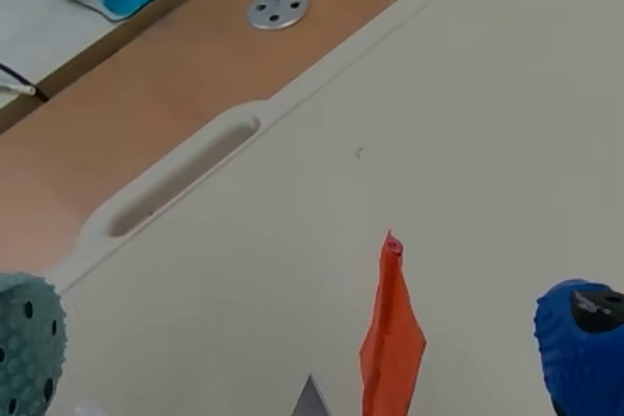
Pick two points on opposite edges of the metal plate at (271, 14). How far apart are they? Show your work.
Real span: about 7.6 cm
Edges: (247, 16), (308, 3)
Span in pixels = sqrt((308 - 247)^2 + (16 - 3)^2) = 62 px
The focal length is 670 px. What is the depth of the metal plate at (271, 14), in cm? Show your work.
Distance from the camera = focal length * real span / span in pixels = 670 * 7.6 / 62 = 82.1 cm
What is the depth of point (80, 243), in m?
0.35
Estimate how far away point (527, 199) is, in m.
0.32
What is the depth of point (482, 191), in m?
0.33
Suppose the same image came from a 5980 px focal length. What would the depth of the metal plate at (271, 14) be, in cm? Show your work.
Distance from the camera = focal length * real span / span in pixels = 5980 * 7.6 / 62 = 733.0 cm
